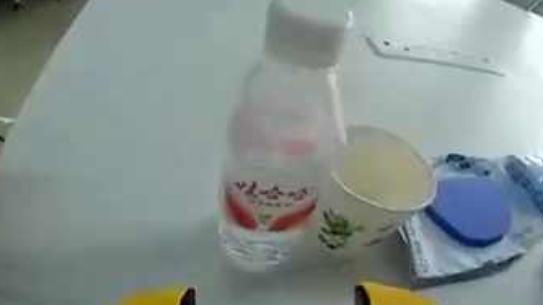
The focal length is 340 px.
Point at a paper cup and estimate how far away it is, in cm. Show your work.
Pixel: (380, 183)
Edges: (350, 256), (401, 138)
Size in pixels = √((401 − 350)² + (256 − 138)²) = 129 px
True size ≈ 8.7 cm
Distance = focal length × true size / size in pixels = 340 × 8.7 / 129 = 22.9 cm
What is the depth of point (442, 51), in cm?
53.0
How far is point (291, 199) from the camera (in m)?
0.154
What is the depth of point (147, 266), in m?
0.209
